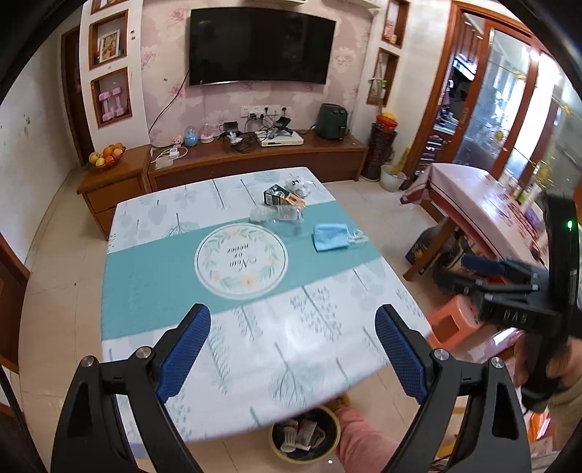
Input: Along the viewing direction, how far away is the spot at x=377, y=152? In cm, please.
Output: 186.0 cm.
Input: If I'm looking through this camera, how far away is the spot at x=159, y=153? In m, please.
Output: 1.360 m.
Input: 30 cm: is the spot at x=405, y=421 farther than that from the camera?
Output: Yes.
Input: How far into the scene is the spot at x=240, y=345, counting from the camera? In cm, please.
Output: 35.3 cm.
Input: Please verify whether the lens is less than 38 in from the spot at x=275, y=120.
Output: No.
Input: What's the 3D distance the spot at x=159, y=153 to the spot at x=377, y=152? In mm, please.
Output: 1877 mm.
